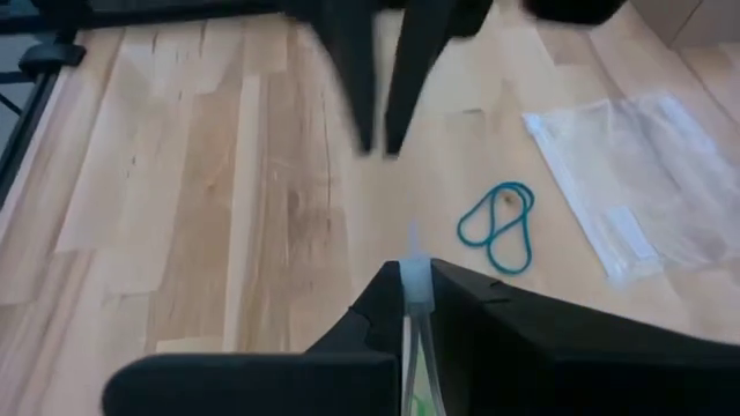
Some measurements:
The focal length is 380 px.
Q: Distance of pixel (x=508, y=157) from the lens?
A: About 316 mm.
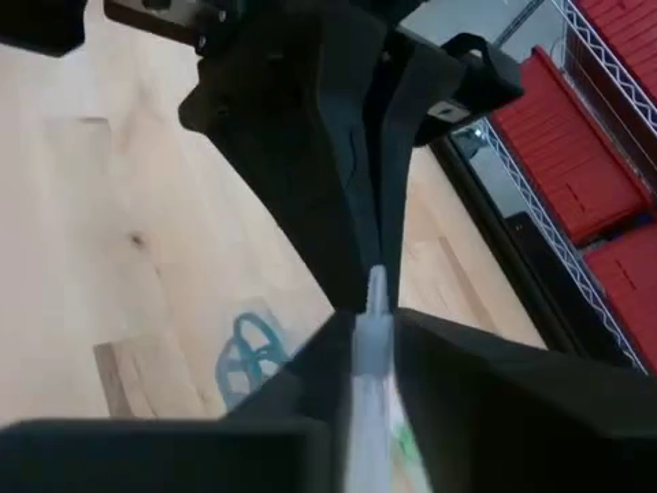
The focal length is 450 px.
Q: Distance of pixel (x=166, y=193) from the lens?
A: About 298 mm.
